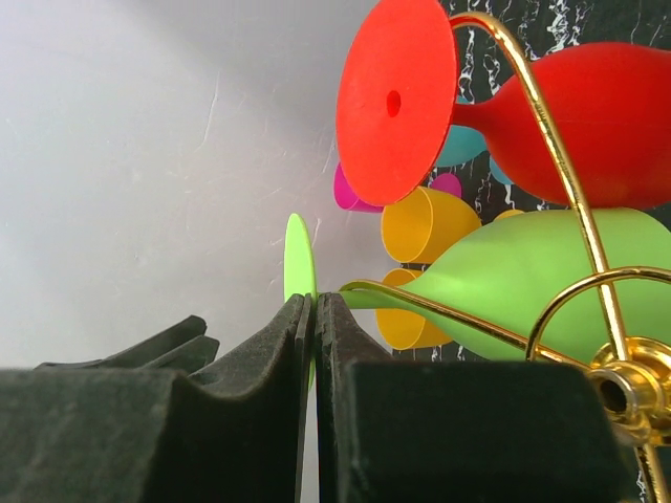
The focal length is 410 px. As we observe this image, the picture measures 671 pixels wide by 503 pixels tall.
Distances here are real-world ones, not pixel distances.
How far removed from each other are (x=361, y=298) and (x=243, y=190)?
18.56 inches

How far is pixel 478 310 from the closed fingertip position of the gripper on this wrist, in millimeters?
62

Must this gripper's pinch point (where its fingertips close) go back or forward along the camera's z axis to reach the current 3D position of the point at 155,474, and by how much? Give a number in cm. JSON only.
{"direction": "back", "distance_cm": 11.7}

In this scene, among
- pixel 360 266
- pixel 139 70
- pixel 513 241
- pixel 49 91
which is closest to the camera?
pixel 513 241

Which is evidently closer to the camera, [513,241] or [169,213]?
[513,241]

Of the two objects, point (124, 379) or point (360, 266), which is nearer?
point (124, 379)

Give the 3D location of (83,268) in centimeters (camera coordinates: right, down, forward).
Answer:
(-31.7, 1.7, 51.3)

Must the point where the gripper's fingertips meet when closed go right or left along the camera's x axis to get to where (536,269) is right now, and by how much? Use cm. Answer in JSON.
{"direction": "right", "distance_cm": 8.2}

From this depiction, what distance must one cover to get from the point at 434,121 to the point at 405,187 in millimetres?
24

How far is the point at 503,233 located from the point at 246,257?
484 millimetres

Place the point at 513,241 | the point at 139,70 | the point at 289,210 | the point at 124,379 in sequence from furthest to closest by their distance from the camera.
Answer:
the point at 289,210
the point at 139,70
the point at 513,241
the point at 124,379

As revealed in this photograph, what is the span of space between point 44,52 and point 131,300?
31.2 cm

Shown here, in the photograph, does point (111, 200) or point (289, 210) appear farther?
point (289, 210)

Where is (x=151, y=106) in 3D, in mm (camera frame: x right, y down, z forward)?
(-242, -195, 536)

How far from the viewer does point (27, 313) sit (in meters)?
0.490

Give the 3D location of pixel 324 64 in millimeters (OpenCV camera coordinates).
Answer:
(-19, -302, 649)

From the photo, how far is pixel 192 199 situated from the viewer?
0.568 metres

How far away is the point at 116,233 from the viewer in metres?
0.528

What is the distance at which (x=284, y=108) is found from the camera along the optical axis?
622 millimetres

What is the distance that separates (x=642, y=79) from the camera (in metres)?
0.169

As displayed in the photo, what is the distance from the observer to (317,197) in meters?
0.658

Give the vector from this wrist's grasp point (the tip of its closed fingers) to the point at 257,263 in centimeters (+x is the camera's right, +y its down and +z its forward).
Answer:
(-11.0, -0.5, 46.9)

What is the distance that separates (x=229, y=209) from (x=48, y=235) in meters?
0.222

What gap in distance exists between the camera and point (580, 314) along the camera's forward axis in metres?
0.140

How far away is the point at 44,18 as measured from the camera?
47.7cm

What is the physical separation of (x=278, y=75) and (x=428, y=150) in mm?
548

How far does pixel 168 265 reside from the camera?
56.0cm
